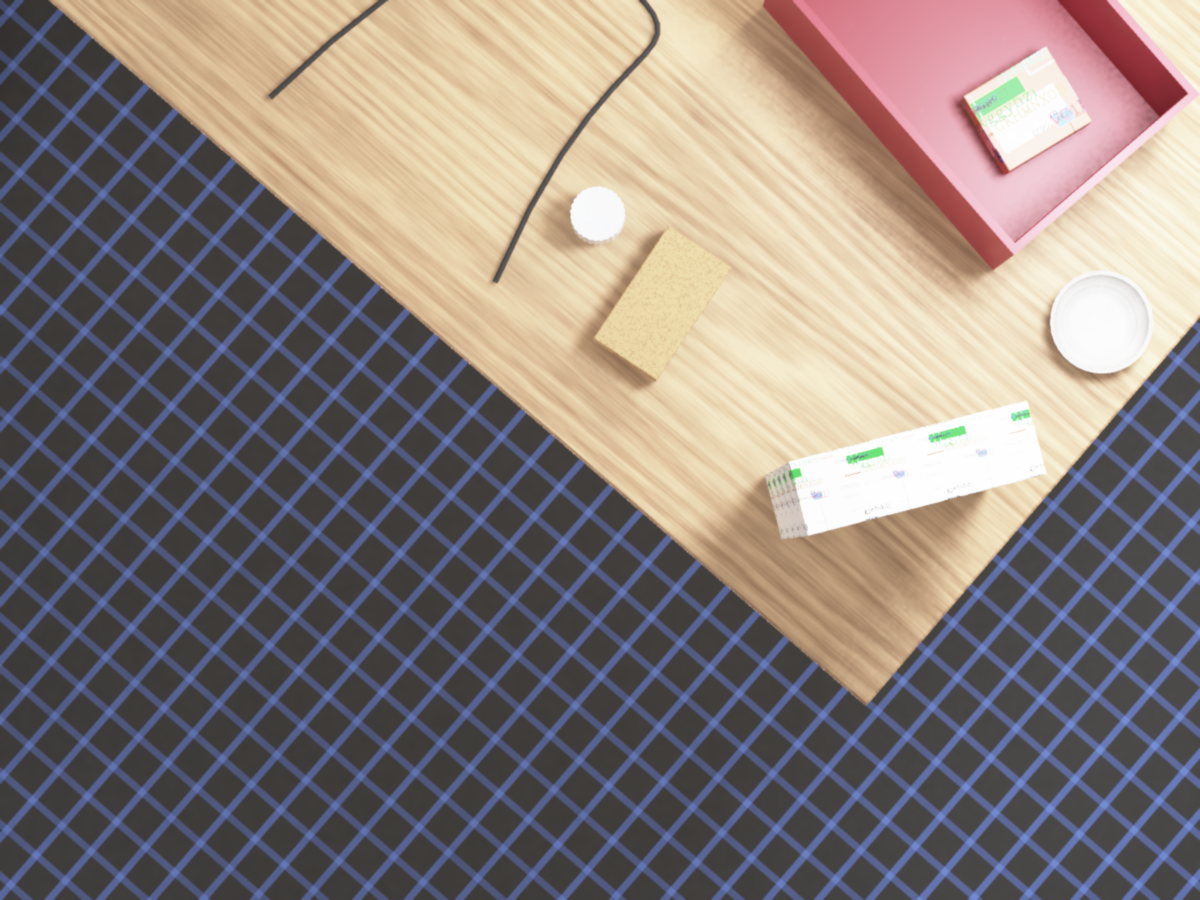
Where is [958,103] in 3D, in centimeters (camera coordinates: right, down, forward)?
(30.6, -29.6, 233.3)

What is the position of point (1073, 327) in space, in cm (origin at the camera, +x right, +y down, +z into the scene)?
(40.2, -10.4, 232.4)

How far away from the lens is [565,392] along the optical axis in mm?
2326

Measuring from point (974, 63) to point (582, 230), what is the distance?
1.202 feet

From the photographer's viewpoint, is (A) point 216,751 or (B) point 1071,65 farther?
(A) point 216,751

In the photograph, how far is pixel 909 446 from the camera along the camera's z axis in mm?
2028

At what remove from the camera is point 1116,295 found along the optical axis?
232.3 cm

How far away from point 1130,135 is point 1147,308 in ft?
0.495

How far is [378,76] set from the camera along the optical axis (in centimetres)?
233.7

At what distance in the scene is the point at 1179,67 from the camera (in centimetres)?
233.7

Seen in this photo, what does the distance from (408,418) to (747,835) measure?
625 millimetres

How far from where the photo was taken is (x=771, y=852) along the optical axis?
317.3cm

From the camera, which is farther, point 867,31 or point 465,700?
point 465,700

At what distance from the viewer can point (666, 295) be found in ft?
7.553

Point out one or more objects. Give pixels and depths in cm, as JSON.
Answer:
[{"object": "cap", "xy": [597, 215], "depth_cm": 230.0}, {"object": "bowl", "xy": [1101, 322], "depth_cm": 232.4}]

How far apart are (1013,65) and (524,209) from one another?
0.435m

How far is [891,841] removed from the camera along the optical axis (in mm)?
3173
